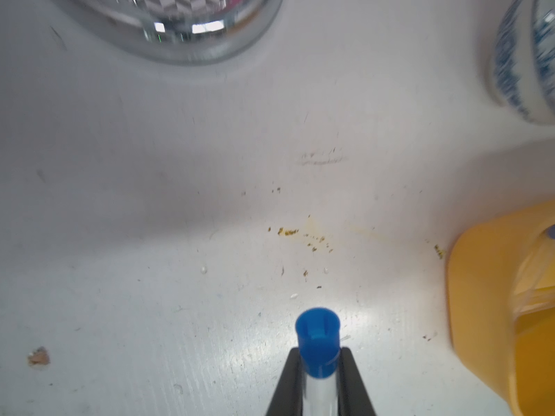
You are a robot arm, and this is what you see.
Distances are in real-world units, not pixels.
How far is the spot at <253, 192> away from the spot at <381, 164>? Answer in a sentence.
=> The straight-line distance between the spot at <253, 192> and the spot at <381, 164> is 10.7 cm.
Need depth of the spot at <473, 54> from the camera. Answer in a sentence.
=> The spot at <473, 54> appears at a camera distance of 19.9 cm.
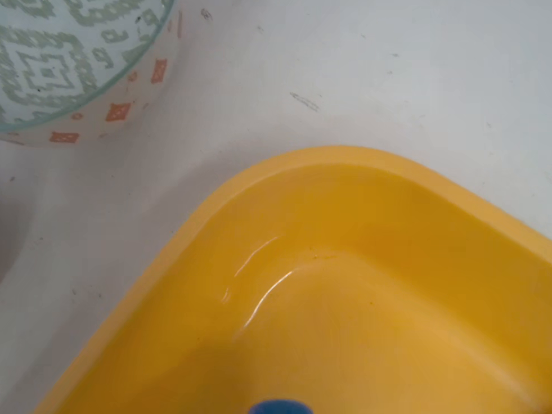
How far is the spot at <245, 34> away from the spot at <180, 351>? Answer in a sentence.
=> The straight-line distance between the spot at <245, 34> and the spot at <180, 351> is 14.8 cm.
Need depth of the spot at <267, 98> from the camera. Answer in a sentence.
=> The spot at <267, 98> appears at a camera distance of 18.5 cm.
